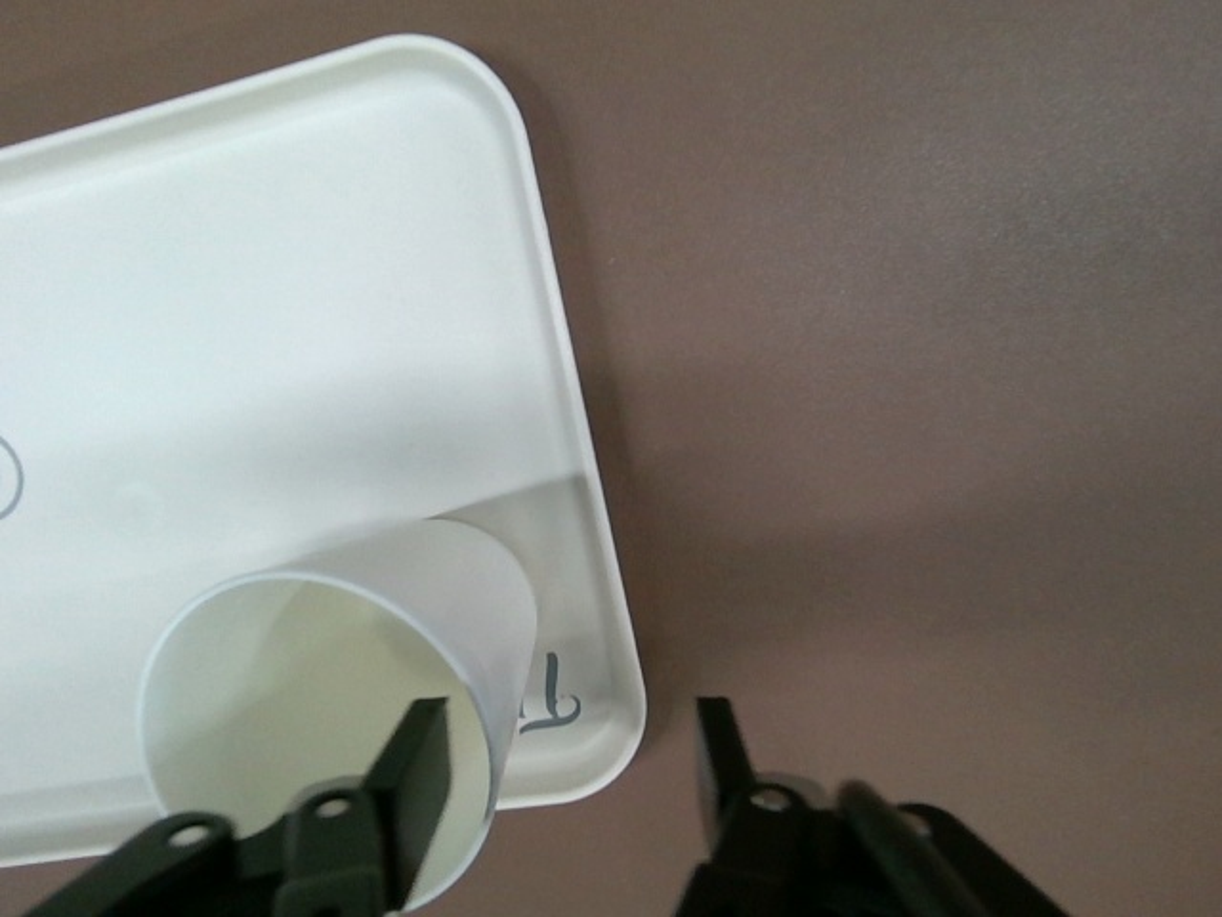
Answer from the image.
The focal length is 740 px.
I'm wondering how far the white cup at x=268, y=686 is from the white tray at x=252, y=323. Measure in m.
Approximately 0.105 meters
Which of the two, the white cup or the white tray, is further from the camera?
The white tray
